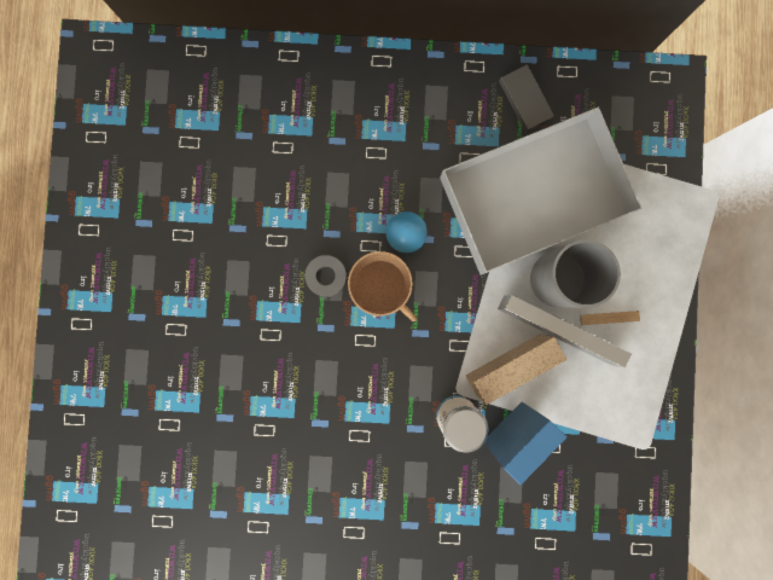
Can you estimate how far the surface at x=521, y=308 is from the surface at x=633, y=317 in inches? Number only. 8.2
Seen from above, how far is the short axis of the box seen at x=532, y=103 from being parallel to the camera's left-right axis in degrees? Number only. 28
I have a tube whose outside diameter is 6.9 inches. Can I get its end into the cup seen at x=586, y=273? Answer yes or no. No
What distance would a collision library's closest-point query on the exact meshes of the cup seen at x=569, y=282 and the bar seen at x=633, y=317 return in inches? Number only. 0.9
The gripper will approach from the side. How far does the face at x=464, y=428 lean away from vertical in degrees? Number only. 90
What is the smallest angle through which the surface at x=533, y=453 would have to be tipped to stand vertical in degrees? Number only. 90
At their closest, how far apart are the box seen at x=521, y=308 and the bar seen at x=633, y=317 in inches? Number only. 0.5
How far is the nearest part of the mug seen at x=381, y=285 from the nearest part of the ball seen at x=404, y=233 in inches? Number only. 0.6
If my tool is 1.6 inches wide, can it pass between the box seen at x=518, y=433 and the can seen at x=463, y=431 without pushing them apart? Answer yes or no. No
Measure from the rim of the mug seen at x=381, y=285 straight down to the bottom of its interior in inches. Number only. 3.0
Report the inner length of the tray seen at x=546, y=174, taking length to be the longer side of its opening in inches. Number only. 10.5
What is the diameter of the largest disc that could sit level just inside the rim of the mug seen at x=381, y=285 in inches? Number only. 3.7
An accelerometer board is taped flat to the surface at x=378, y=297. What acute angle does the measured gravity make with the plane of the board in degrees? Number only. 90
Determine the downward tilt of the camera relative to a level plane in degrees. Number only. 88
